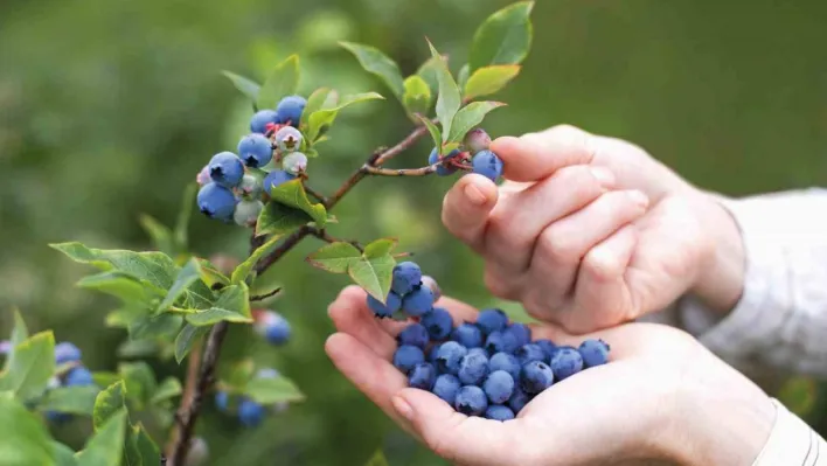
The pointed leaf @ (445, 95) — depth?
About 0.542 meters.
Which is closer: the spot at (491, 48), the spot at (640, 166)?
The spot at (491, 48).
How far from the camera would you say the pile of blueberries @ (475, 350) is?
About 0.614 meters.
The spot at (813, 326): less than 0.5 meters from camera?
Nope.
